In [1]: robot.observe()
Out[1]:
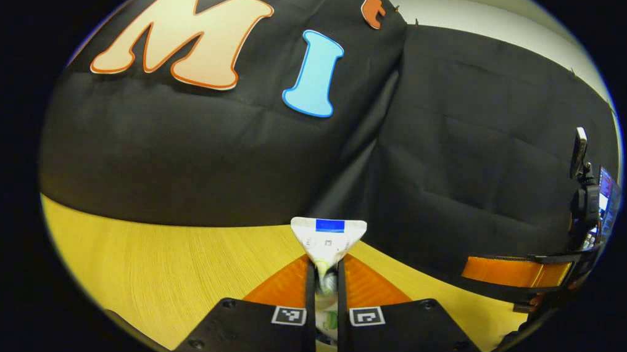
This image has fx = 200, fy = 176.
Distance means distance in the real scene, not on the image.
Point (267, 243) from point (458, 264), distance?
Best guess: 634 millimeters.
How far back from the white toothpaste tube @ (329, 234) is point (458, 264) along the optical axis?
Close to 357 millimeters.
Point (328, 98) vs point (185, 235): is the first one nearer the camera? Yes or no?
no
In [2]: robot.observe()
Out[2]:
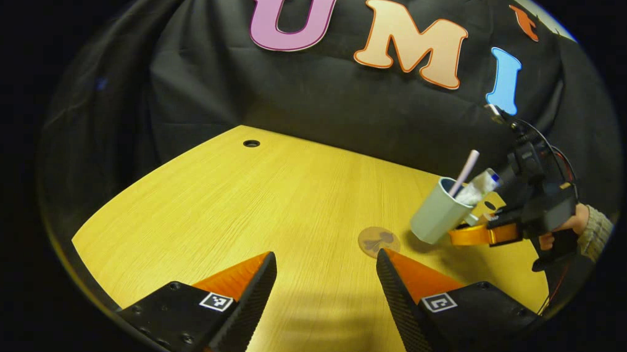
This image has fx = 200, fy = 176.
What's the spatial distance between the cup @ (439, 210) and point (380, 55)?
About 475 millimeters apart.
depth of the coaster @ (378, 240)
The depth is 316 millimeters.
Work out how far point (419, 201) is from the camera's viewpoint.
About 443 millimeters from the camera.
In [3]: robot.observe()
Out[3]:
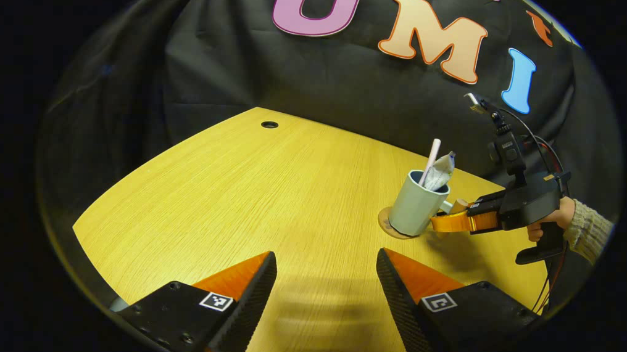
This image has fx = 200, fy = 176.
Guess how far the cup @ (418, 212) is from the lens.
Somewhere near 266 millimeters.
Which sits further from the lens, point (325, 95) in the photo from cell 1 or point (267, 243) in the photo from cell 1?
Point (325, 95) in the photo from cell 1.
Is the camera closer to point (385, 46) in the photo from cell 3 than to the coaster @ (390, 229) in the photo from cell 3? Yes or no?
no
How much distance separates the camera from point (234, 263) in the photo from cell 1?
295 millimeters.
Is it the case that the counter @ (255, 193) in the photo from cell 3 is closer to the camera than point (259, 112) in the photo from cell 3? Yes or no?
yes
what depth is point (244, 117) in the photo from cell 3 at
Somewhere near 562 millimeters.
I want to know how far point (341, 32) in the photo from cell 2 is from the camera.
It's 407 millimeters away.
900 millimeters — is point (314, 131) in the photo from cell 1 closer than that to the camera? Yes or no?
yes
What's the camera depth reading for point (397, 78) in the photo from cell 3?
Looks like 463 millimeters.
